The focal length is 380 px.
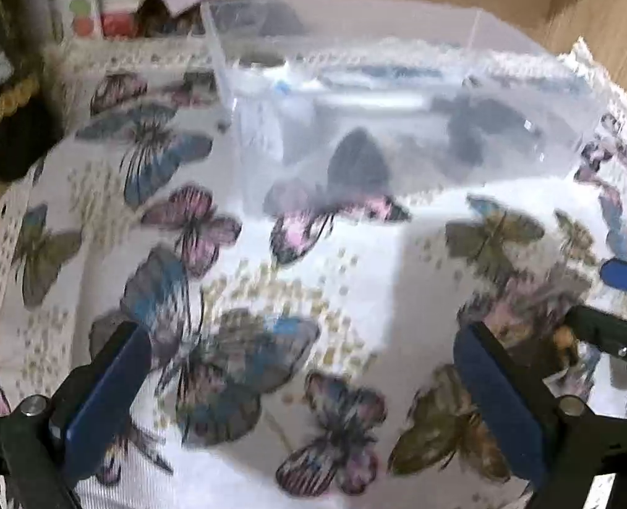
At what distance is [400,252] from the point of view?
0.191 meters

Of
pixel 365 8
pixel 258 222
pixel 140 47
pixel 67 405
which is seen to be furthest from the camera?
pixel 365 8

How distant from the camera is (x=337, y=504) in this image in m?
0.117

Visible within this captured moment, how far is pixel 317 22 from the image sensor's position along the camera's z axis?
26.8 cm

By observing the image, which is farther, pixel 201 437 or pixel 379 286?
pixel 379 286

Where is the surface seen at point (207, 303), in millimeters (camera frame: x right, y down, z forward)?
(-47, 22, 162)

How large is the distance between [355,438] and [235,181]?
0.480 ft

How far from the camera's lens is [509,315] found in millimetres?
174

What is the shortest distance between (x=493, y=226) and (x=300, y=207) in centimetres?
11.5

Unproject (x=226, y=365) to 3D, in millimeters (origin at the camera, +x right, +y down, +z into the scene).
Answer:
(-35, 46, 147)

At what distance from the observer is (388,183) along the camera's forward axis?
20.2 centimetres

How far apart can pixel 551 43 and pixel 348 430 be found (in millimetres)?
557

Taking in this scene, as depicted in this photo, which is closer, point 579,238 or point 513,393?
point 513,393

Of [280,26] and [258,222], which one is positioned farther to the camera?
[280,26]

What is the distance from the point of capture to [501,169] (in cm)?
22.2

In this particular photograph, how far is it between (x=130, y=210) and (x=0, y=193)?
0.120 meters

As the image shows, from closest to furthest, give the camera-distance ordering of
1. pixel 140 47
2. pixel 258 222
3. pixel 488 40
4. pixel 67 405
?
pixel 67 405 → pixel 258 222 → pixel 140 47 → pixel 488 40

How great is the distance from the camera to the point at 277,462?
126 mm

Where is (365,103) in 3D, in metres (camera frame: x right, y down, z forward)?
(0.023, -0.064, 0.151)

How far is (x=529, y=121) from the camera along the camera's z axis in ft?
0.625

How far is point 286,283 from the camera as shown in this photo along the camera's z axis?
0.568 feet

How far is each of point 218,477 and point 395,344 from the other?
92mm

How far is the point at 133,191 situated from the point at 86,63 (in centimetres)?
13.0
